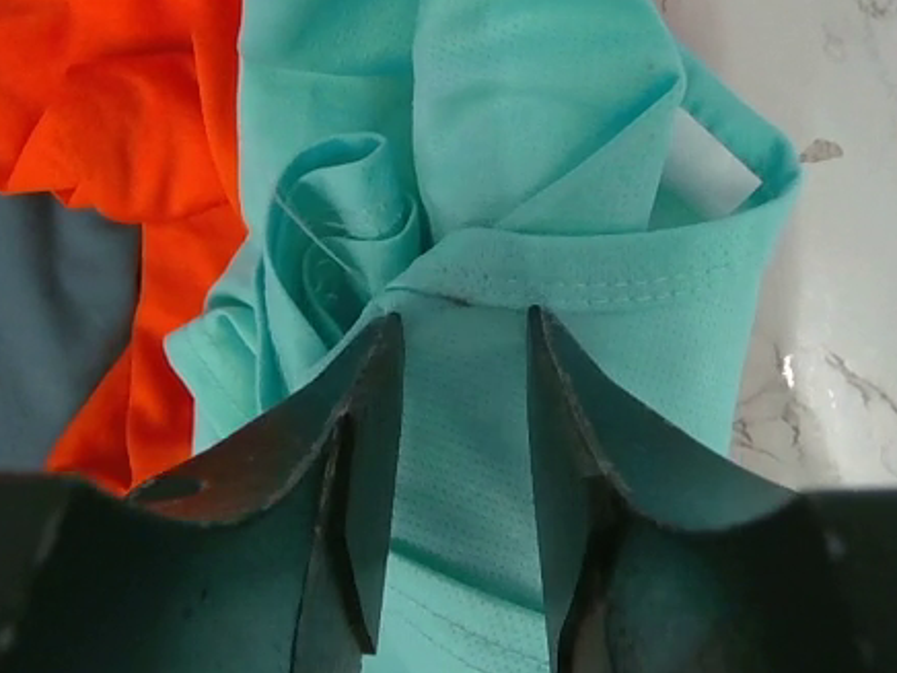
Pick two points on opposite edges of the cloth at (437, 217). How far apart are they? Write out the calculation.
Actual span ≈ 11.7 cm
Edges: (243, 196), (771, 254)
Apparent span = √((771 − 243)² + (254 − 196)²) = 531 px
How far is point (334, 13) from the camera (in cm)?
15.8
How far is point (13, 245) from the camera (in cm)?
27.0
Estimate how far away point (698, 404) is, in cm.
15.6
